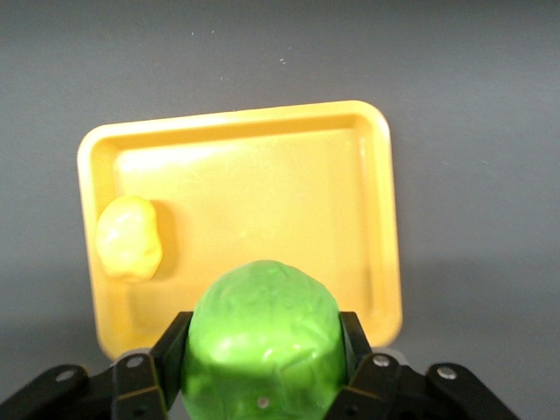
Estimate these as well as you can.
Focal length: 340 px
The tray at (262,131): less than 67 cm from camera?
yes

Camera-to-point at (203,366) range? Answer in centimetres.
~13.0 cm

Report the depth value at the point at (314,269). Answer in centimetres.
~38.4 cm

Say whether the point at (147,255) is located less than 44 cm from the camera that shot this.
yes

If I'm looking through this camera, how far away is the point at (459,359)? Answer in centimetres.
~39.0 cm

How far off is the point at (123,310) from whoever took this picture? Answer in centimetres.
~38.3 cm

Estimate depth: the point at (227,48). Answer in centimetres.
~37.3 cm

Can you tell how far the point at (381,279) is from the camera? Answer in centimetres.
~36.2 cm

